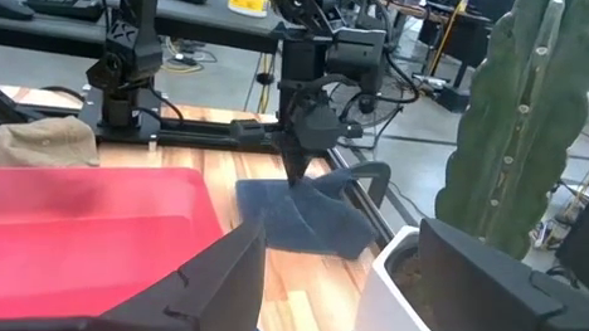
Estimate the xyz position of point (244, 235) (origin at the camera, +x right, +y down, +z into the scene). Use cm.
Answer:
(-1.1, 1.6, 9.2)

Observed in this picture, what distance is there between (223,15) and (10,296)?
822 millimetres

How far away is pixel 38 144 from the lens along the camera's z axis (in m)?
0.55

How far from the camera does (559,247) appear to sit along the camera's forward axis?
2142mm

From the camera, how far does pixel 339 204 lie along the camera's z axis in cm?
53.7

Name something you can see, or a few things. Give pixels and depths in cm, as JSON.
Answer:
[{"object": "hat", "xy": [301, 217], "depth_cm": 53.6}]

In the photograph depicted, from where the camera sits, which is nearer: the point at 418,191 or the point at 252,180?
the point at 252,180

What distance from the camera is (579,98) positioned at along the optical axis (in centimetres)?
22.3

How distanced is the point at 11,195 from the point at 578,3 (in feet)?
1.76

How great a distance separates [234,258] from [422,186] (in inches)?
105.87

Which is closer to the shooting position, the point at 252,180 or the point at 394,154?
the point at 252,180

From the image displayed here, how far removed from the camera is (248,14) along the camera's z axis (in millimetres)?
1098

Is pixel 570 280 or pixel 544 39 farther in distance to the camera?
pixel 570 280

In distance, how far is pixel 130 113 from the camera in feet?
2.16

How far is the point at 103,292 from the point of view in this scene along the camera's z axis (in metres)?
0.41

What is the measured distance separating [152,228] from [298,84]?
0.26 metres

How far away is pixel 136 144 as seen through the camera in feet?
2.20

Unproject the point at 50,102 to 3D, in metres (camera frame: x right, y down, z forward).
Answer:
(-0.422, -0.109, 0.717)
